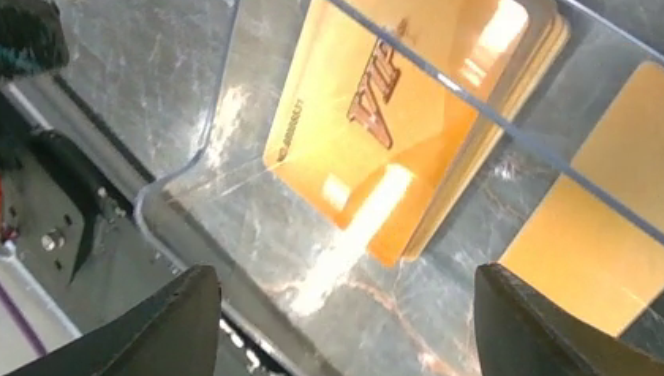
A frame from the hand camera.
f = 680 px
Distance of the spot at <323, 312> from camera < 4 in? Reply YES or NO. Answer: NO
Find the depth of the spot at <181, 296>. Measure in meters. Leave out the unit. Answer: 0.120
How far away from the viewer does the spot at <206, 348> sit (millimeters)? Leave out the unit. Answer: 135
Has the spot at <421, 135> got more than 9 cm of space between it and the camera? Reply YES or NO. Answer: YES
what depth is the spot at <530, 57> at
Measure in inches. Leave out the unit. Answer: 6.3
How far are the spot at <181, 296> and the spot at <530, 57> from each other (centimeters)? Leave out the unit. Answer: 9.8
